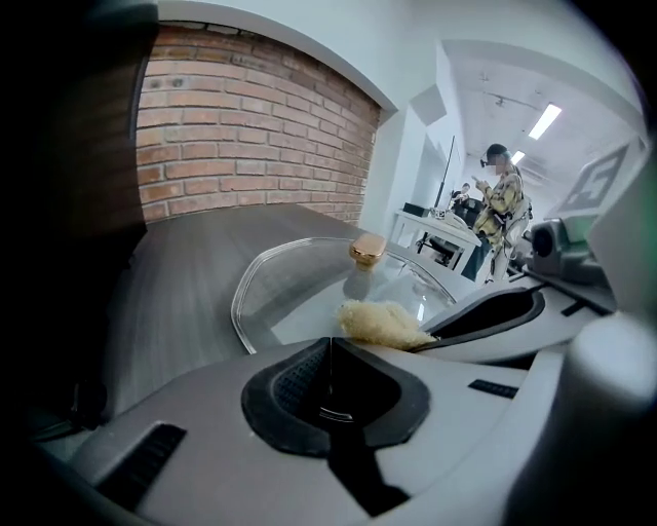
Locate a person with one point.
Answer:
(502, 204)

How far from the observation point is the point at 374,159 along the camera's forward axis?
2.999 ft

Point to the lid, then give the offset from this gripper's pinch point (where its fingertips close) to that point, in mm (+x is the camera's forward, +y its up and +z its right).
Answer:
[299, 276], offset (108, 31, -51)

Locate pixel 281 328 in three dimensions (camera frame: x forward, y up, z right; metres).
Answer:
(0.142, -0.066, -0.047)

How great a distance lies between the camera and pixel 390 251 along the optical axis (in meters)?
0.351

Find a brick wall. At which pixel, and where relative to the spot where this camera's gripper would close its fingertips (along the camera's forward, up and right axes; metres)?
[246,135], offset (0.313, 0.506, -0.303)

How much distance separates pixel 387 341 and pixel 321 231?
344 mm

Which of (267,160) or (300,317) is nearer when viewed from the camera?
(300,317)

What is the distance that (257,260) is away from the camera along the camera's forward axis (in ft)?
0.751

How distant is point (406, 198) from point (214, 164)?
47.78 inches

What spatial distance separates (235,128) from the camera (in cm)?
38.6

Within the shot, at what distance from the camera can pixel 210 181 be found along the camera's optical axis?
42.0cm

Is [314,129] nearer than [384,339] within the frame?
No

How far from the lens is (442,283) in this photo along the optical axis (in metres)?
0.251

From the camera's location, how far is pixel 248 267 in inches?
8.10

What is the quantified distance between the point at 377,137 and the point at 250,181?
34.39 inches

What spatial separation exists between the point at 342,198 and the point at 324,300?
85.5 centimetres

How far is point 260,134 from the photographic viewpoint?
45.2 cm

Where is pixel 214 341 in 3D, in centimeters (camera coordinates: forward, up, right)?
(11.5, -7.5, -10.7)

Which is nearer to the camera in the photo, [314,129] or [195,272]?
[195,272]
